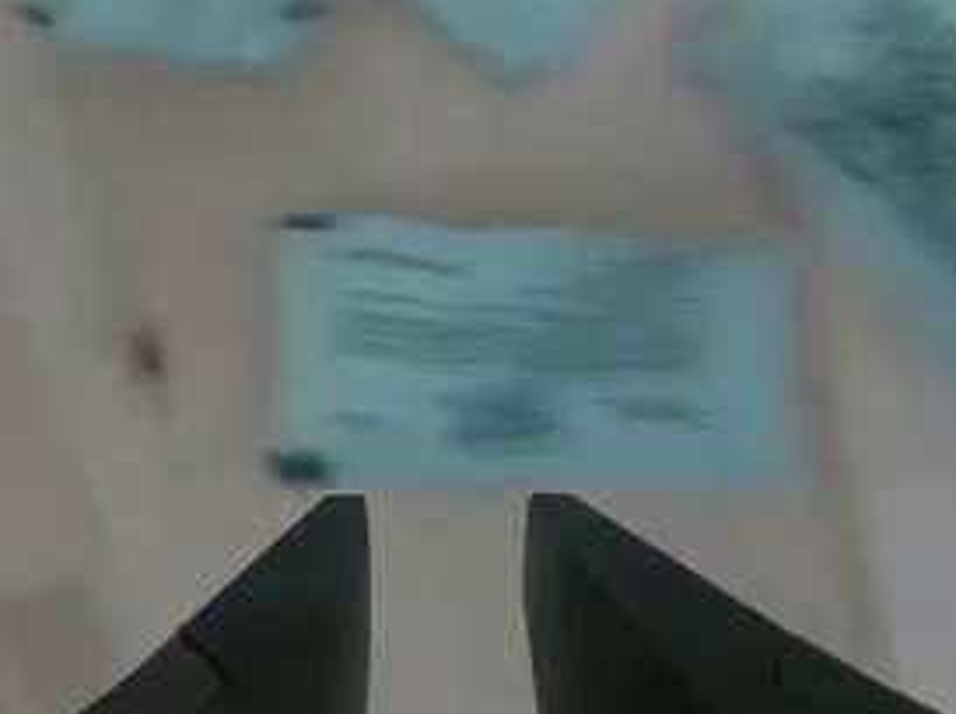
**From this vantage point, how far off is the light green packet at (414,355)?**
12.9 centimetres

